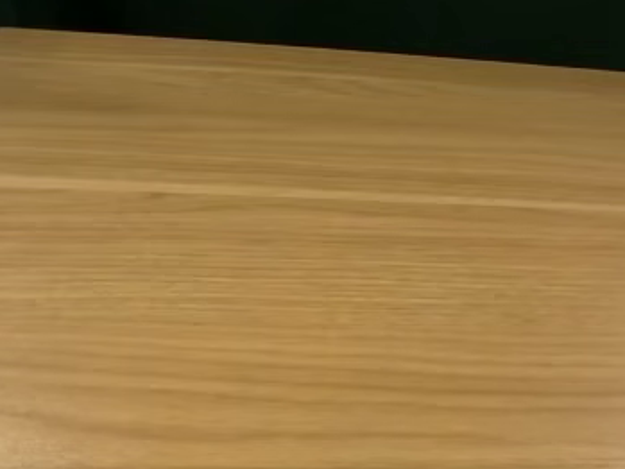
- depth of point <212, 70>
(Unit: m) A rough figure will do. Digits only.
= 0.55
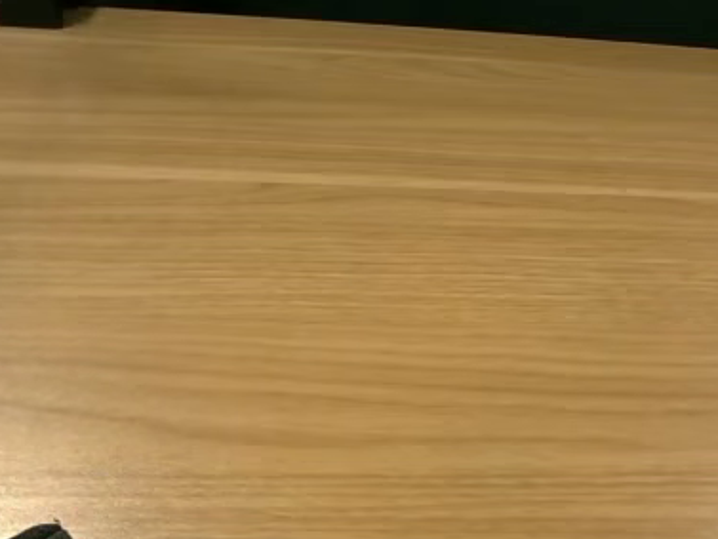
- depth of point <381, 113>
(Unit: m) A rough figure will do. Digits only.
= 0.48
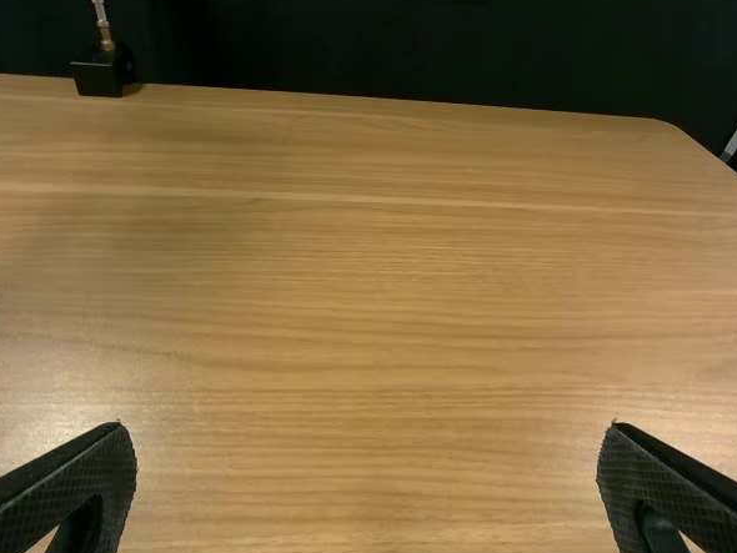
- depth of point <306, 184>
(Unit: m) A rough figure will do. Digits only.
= 0.42
